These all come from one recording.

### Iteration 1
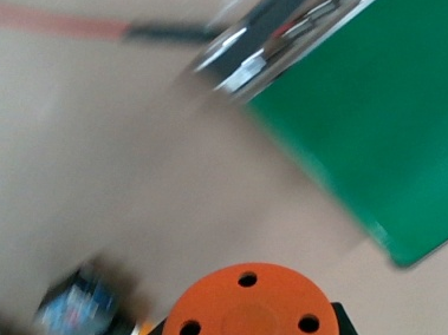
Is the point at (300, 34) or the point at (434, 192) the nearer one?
point at (300, 34)
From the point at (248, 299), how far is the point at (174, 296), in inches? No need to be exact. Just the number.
10
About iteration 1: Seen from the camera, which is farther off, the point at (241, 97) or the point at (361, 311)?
point at (361, 311)
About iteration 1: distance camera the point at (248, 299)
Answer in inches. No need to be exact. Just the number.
5

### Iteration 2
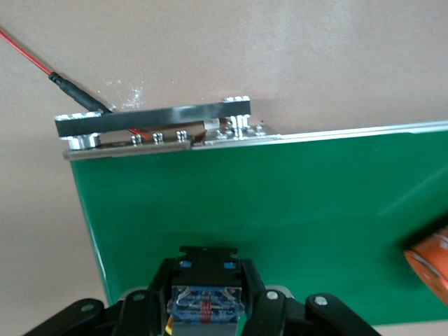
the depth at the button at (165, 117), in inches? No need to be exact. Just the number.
7
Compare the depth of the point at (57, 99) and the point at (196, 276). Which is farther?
point at (57, 99)
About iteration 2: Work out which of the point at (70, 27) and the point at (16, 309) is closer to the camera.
point at (70, 27)

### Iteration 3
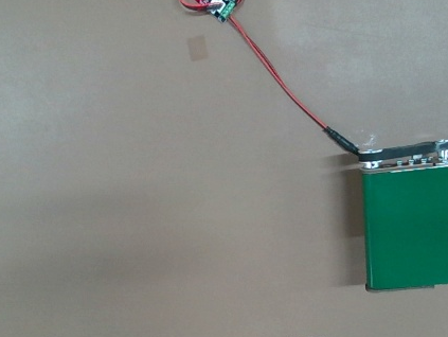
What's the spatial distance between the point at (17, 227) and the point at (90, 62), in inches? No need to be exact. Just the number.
10
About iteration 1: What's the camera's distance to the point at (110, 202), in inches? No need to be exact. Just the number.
13
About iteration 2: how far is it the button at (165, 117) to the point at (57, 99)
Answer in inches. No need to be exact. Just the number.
4
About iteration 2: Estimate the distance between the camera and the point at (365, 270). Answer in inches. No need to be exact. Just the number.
7
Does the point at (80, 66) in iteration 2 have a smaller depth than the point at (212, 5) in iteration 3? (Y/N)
Y
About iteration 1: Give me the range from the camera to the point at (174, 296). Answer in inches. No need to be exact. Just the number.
14
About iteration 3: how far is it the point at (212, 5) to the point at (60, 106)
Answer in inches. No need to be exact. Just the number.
10
